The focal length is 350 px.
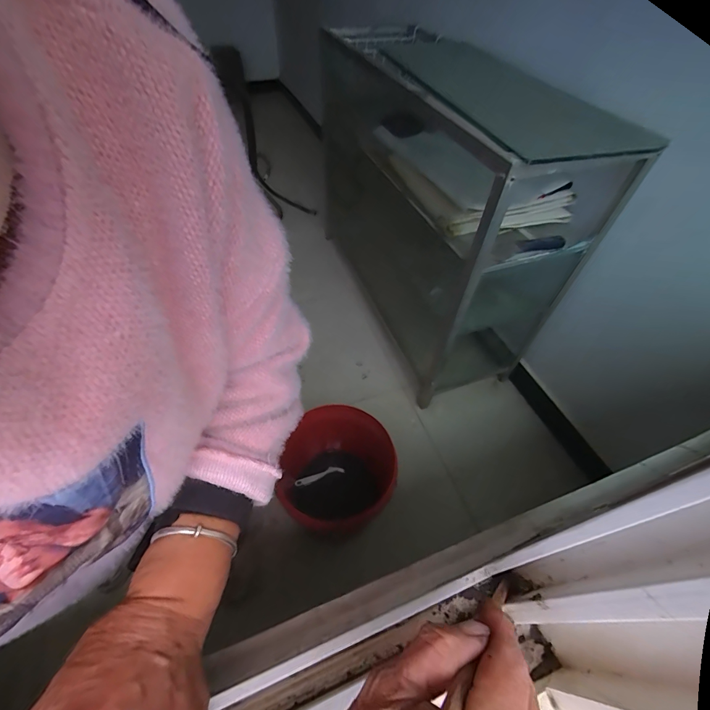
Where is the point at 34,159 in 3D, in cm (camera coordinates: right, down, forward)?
(-10.6, -6.5, 11.5)

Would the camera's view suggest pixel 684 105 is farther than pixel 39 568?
Yes

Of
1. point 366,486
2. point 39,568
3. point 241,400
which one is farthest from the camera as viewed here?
point 366,486

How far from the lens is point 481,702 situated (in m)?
0.128

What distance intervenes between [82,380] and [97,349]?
0.042 ft

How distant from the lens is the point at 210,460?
10.05 inches

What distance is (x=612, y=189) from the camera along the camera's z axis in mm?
807

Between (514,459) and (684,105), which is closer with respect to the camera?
(684,105)

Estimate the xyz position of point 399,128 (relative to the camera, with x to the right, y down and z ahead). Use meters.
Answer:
(0.131, -0.675, 1.033)

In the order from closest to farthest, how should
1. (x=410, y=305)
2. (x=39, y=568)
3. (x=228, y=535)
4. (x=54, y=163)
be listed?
(x=54, y=163)
(x=39, y=568)
(x=228, y=535)
(x=410, y=305)

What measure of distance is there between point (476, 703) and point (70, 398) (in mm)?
188

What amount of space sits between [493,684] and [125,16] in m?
0.299

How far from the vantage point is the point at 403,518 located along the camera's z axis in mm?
1110

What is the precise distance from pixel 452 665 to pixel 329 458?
0.953m

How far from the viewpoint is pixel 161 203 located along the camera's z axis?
0.165m

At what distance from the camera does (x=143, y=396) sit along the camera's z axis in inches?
6.08

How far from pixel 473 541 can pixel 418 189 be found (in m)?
0.864

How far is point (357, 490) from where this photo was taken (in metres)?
1.061

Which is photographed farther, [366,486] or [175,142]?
[366,486]

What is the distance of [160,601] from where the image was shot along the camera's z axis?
21.3 centimetres

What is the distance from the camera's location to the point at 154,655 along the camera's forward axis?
19.2 centimetres

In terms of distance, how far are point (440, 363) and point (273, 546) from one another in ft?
2.563

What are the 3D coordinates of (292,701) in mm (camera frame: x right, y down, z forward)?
(-39, 217, 217)
